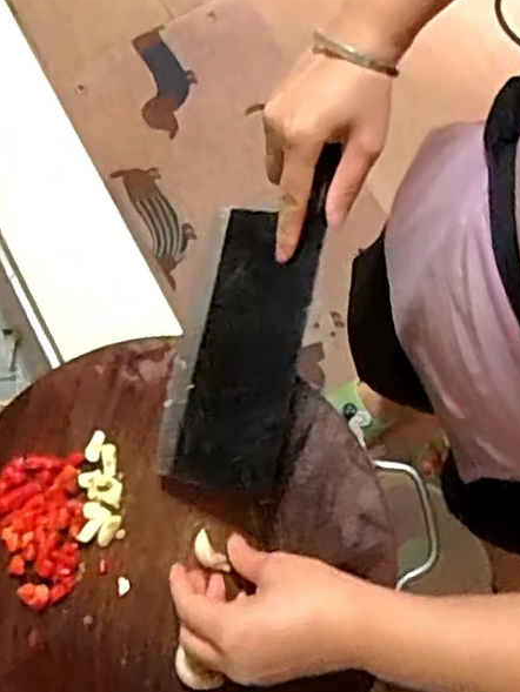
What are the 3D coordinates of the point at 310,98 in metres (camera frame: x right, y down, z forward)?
(0.032, -0.156, 0.479)

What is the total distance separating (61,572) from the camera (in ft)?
1.819

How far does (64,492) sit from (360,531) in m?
0.210

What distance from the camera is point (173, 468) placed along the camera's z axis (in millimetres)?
546

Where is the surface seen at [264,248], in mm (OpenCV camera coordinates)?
(4, -69, 541)

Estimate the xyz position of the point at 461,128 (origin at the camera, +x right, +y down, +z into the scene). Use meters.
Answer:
(0.156, -0.169, 0.588)

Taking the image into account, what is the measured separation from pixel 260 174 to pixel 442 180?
38.68 inches

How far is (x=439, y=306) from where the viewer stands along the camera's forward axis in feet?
1.676

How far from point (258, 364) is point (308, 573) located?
0.138 meters

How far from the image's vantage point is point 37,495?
564 mm

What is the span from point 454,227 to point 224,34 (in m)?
1.176

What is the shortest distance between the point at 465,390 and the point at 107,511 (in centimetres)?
26.2

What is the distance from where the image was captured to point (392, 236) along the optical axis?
2.106ft

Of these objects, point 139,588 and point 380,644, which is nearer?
point 380,644

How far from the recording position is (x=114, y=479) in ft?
1.860

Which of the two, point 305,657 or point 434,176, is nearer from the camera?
point 305,657

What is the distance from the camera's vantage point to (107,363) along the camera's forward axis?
58.3 cm

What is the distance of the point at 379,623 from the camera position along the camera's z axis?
459 millimetres

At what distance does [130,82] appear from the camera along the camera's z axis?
1.580 metres

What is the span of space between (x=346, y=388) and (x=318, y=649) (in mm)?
891
